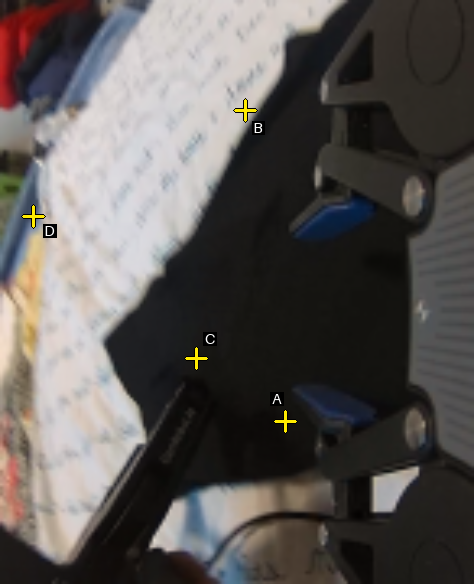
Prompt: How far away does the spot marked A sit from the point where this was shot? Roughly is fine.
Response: Roughly 18 cm from the viewpoint.

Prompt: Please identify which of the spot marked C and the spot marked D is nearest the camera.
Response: Looks like the spot marked C.

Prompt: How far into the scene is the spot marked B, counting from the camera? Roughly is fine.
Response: Looks like 30 cm.

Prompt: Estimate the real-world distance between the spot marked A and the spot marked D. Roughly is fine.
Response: 127 cm or so.

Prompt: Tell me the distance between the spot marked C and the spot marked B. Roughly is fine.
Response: Roughly 21 cm in a straight line.

